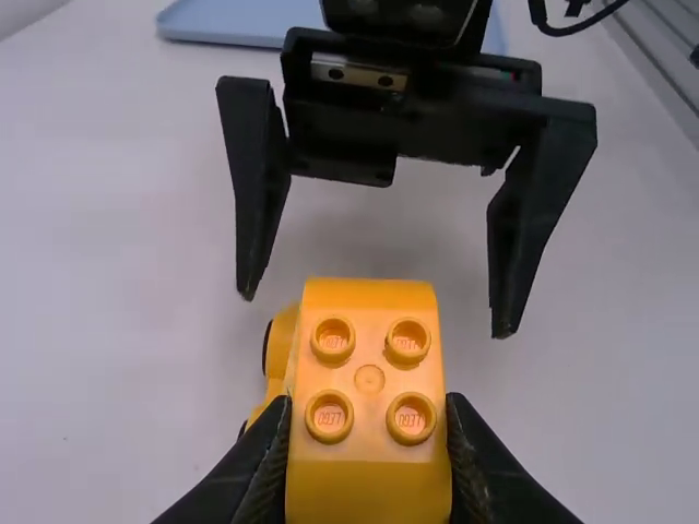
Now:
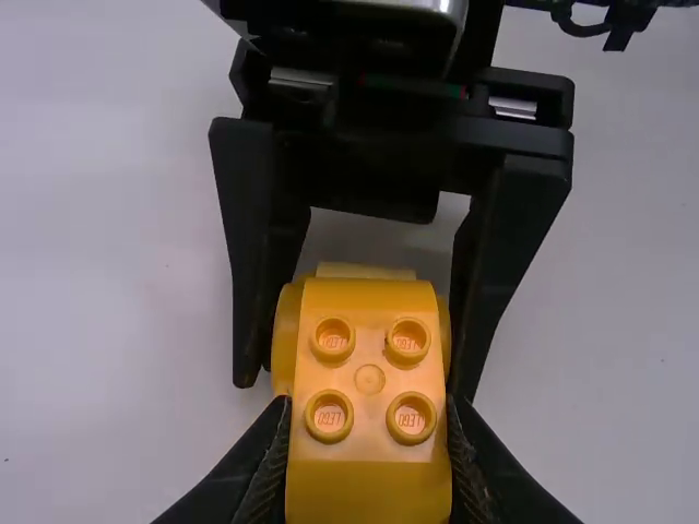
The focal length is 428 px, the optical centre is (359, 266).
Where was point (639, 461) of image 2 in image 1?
[538, 443]
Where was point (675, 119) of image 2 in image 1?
[601, 175]
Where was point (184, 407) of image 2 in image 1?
[193, 402]
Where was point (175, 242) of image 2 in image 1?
[189, 280]
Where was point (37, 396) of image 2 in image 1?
[86, 393]
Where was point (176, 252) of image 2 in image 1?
[190, 288]
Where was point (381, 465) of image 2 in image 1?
moved
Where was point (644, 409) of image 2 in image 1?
[547, 405]
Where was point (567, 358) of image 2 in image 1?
[490, 367]
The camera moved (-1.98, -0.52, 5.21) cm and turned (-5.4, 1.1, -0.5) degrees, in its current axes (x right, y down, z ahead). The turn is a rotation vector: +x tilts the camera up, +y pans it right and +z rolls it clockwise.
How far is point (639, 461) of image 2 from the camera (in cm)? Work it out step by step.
Same point in image 1: (538, 443)
Lens distortion: small
Corrected for the turn = (538, 443) rotated by (5.4, -1.1, 0.5) degrees = (521, 398)
Shift in x = 521 - 639 = -118 px
Pixels from centre = 521 - 359 = 162 px
Depth = (focal length × move right - pixels from centre × move ahead) / shift = (428 × (-1.98) - 162 × 5.21) / (-118) = (-847.44 - 844.02) / (-118) = -1691.46 / (-118) = 14.3 cm
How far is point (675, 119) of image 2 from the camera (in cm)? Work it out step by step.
Same point in image 1: (601, 175)
Lens distortion: small
Corrected for the turn = (601, 175) rotated by (5.4, -1.1, 0.5) degrees = (597, 135)
Shift in x = 597 - 675 = -78 px
Pixels from centre = 597 - 359 = 238 px
Depth = (focal length × move right - pixels from centre × move ahead) / shift = (428 × (-1.98) - 238 × 5.21) / (-78) = (-847.44 - 1239.98) / (-78) = -2087.42 / (-78) = 26.8 cm
